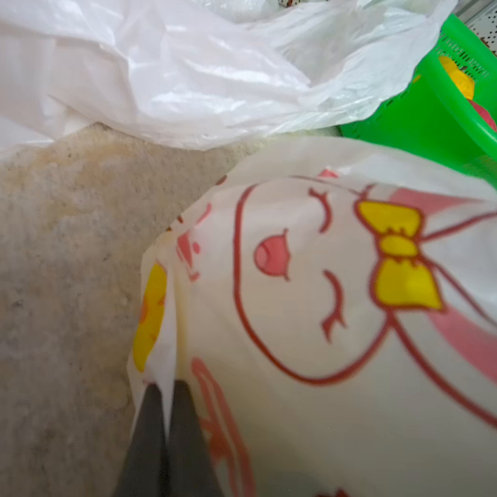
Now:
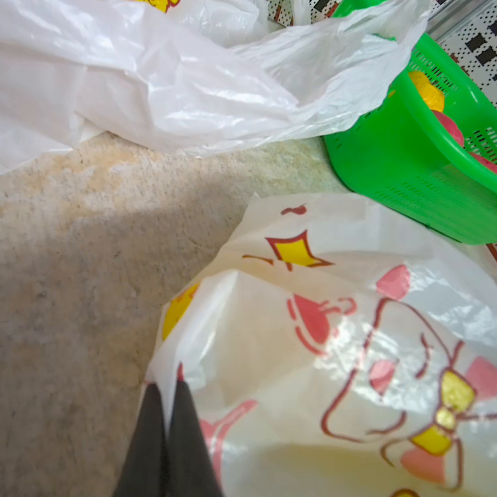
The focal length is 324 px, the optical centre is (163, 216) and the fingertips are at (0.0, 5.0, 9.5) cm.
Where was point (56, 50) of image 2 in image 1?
[13, 17]
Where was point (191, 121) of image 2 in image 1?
[182, 105]
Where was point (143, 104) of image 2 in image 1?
[125, 84]
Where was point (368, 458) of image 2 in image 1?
out of view
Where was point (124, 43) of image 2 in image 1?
[99, 11]
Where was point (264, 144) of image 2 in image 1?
[274, 135]
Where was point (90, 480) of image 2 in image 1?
out of view
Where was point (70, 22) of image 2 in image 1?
out of view
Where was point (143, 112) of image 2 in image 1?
[126, 95]
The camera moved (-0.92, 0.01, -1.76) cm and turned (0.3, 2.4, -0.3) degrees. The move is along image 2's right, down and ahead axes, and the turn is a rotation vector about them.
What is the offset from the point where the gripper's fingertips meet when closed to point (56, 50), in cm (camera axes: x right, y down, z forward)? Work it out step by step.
In image 1: (13, 17)
Lens distortion: small
Without the rotation = (13, 17) rotated by (-0.3, -2.4, 0.3) degrees = (-2, 14)
Parallax in x = -2 − 56 = -58 px
Pixels from centre = -2 − 163 = -165 px
Depth = (focal length × move right − pixels from centre × move ahead) / parallax = (324 × (-0.92) − (-165) × (-1.76)) / (-58) = (-298.08 − 290.4) / (-58) = -588.48 / (-58) = 10.1 cm
Right of the camera ≈ -3.4 cm
Down from the camera ≈ -4.9 cm
From the fingertips = (right, down, depth) − fingertips = (-3.4, -4.9, 10.1) − (0.0, 5.0, 9.5) = (-3.4, -9.9, 0.6) cm
If I closed now, would that point be between the fingertips? no
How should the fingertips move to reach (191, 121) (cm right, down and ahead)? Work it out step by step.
In image 1: (182, 105)
Lens distortion: small
Without the rotation = (182, 105) rotated by (-0.3, -2.4, 0.3) degrees = (169, 107)
Parallax in x = 169 − 191 = -22 px
Pixels from centre = 169 − 163 = 6 px
Depth = (focal length × move right − pixels from centre × move ahead) / parallax = (324 × (-0.92) − 6 × (-1.76)) / (-22) = (-298.08 − (-10.56)) / (-22) = -287.52 / (-22) = 13.1 cm
Right of the camera ≈ 1.1 cm
Down from the camera ≈ -3.6 cm
From the fingertips = (right, down, depth) − fingertips = (1.1, -3.6, 13.1) − (0.0, 5.0, 9.5) = (1.1, -8.6, 3.6) cm
If I closed now, would that point be between the fingertips? no
